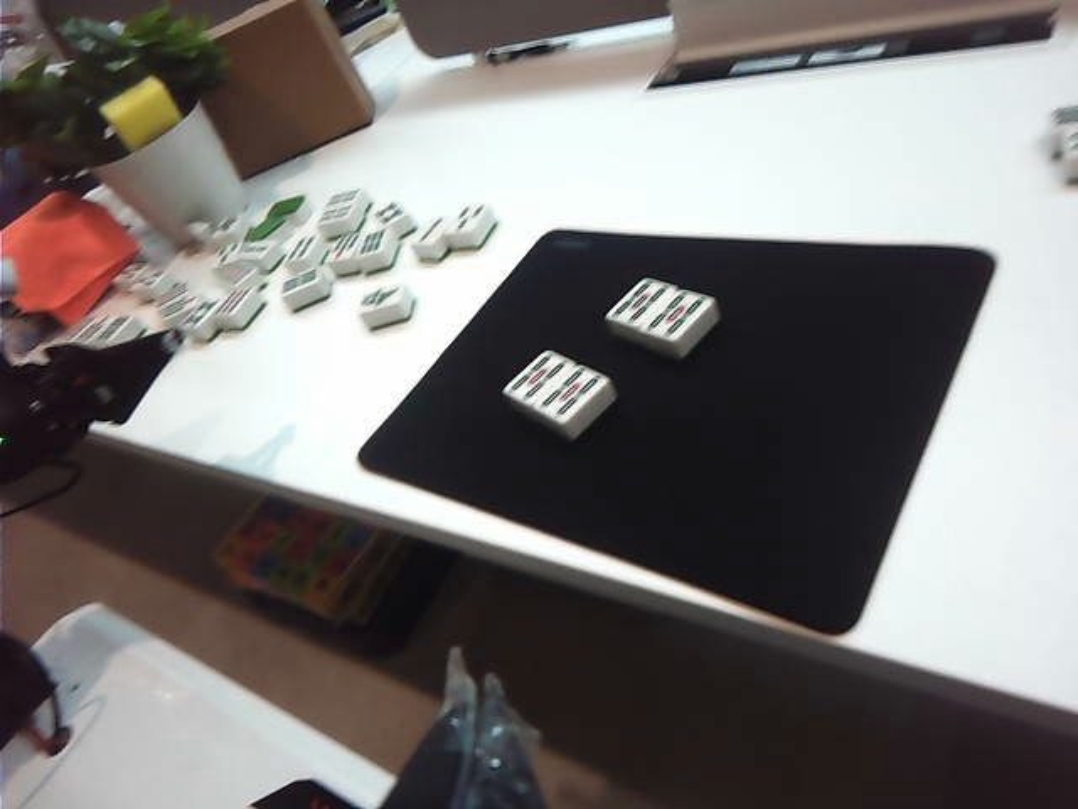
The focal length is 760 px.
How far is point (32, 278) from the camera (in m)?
0.904
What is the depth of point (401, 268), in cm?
75.4
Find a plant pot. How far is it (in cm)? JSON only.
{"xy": [181, 181], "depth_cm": 93.6}
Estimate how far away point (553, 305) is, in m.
0.615
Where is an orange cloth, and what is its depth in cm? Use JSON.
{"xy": [69, 248], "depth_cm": 93.7}
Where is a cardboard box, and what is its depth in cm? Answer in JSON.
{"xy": [293, 93], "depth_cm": 103.6}
